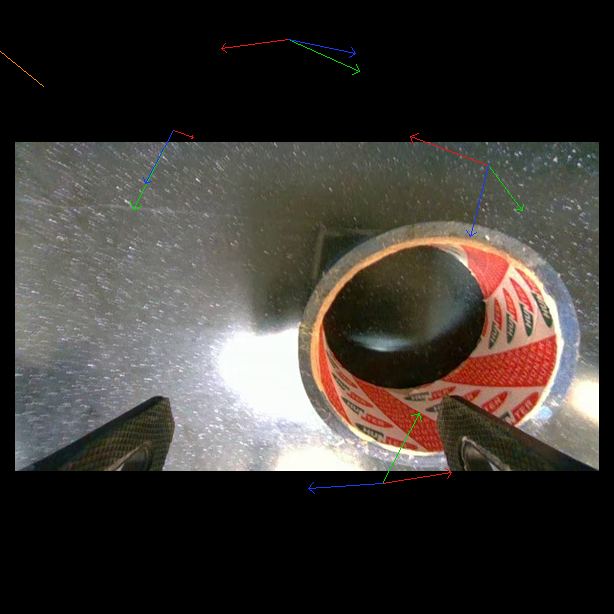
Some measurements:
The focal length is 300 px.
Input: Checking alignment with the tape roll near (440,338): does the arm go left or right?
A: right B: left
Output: A
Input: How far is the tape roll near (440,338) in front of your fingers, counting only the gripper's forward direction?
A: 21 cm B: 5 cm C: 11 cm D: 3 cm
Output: B
